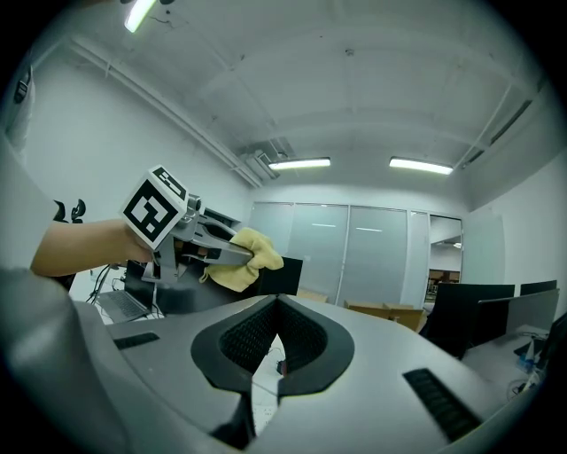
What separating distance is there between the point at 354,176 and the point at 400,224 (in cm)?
134.6

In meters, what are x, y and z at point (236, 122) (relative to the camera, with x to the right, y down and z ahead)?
(-0.947, -2.168, 2.296)

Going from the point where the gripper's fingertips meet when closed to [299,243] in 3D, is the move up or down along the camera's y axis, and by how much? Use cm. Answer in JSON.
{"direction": "down", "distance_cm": 29.4}

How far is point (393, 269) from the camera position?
1941mm

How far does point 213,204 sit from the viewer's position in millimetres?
2665

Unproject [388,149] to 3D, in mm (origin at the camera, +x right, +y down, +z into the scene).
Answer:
(2246, -1642, 2160)

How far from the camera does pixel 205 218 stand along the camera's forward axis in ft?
0.688

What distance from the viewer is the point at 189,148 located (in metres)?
1.959

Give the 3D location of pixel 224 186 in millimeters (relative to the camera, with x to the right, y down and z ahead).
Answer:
(-1326, -922, 2858)

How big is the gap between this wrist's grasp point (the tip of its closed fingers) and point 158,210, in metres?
0.140

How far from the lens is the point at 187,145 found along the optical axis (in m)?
1.914

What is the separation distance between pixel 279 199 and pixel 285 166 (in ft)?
3.053

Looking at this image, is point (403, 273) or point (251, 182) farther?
point (251, 182)

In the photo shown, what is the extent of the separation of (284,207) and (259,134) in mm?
1732

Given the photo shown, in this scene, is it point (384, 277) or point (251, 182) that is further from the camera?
point (251, 182)

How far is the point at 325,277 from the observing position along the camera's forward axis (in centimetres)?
241.5

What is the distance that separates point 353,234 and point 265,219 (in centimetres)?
200.4

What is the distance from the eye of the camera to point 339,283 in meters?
2.276

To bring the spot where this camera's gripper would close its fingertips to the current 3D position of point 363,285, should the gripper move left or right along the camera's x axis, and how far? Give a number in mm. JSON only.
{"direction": "right", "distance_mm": 1481}

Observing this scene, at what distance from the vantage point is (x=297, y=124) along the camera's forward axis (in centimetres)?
216.6

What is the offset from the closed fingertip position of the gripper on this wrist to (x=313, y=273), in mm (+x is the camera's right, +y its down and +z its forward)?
(612, 869, 2416)

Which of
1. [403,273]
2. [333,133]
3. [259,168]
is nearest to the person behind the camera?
[403,273]

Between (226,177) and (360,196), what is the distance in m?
2.954

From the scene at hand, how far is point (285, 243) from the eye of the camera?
2889 mm

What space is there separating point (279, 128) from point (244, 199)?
1959 millimetres

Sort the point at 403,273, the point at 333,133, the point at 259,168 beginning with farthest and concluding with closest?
the point at 259,168
the point at 333,133
the point at 403,273

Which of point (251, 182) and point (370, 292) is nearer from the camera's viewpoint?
point (370, 292)
